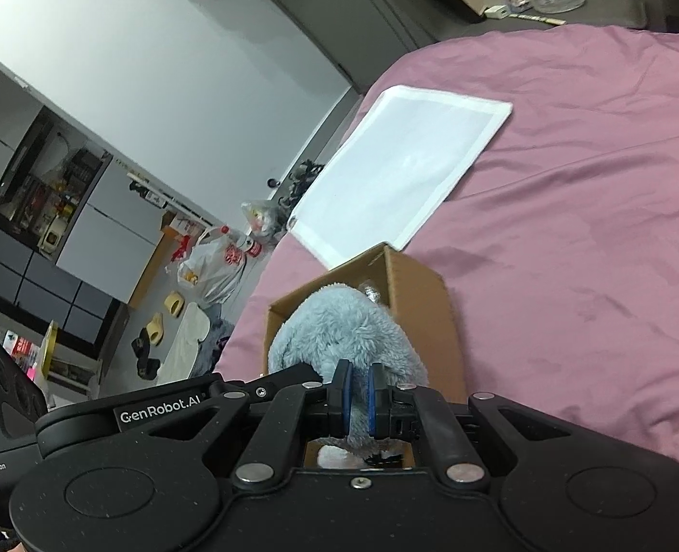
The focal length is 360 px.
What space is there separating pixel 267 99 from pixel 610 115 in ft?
4.578

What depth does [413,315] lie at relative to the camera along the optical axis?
24.6 centimetres

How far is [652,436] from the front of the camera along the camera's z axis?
14.9cm

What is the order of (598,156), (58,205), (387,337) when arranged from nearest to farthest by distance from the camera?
1. (387,337)
2. (598,156)
3. (58,205)

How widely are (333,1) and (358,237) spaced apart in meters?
1.239

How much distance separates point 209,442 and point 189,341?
165.8 centimetres

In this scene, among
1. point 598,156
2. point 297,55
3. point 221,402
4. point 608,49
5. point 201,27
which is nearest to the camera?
point 221,402

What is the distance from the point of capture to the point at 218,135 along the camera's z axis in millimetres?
1313

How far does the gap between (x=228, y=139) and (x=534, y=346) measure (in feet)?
4.585

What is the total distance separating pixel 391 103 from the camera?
1.734ft

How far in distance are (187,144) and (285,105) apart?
1.530 feet

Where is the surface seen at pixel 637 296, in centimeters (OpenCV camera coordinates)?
(22.0, 1.4, 19.8)

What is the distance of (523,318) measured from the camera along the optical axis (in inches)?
10.28

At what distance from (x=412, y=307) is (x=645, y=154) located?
0.874ft

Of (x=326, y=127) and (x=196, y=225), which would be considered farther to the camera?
(x=196, y=225)

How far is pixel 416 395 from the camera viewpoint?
94 mm

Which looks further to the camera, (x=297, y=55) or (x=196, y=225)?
(x=196, y=225)

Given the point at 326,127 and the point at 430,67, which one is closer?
the point at 430,67

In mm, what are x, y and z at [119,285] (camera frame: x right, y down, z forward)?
(-1599, 59, 2251)

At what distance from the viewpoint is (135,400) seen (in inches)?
4.12

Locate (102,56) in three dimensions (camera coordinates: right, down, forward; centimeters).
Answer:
(-88.4, -80.4, 91.4)

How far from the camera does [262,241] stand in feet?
4.765

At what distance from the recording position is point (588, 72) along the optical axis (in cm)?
30.8
